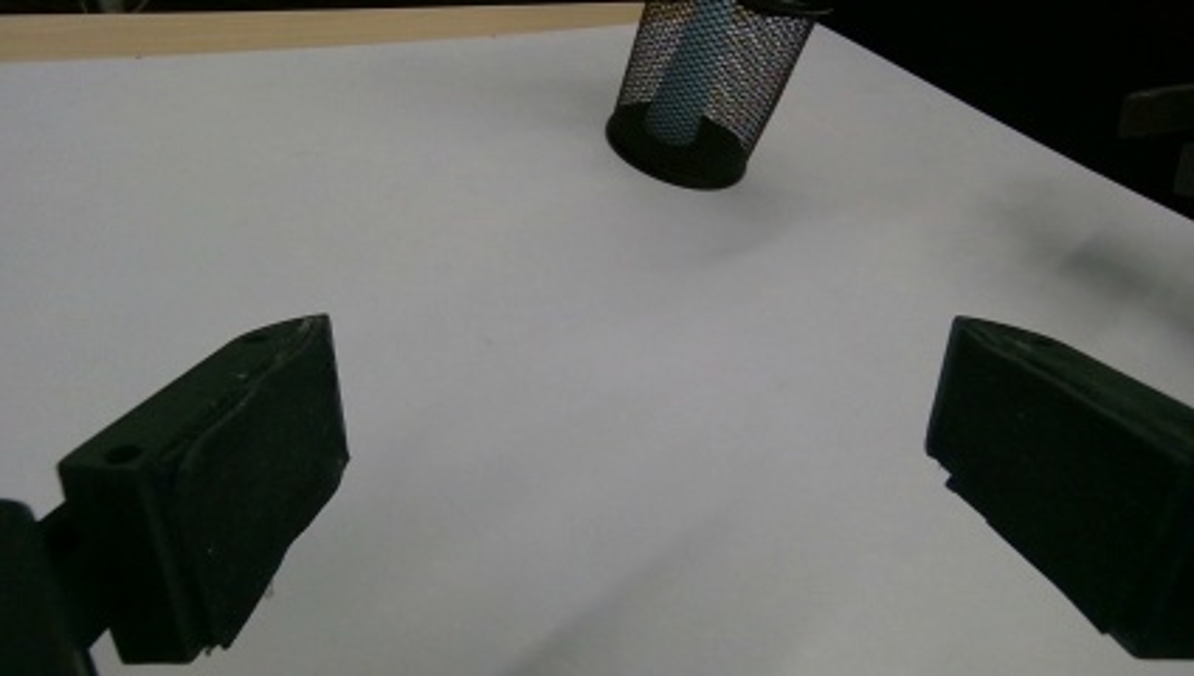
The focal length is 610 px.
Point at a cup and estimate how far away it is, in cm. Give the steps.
Position in the image: (702, 97)
Opposite edges: (637, 39), (773, 108)
Span in the image = √((773 - 637)² + (108 - 39)²) = 153 px
Real span ≈ 7.5 cm
Distance from the camera = focal length × real span / span in the image = 610 × 7.5 / 153 = 29.9 cm
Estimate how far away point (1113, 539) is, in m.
0.07
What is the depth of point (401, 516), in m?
0.16
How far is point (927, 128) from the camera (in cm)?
48.4
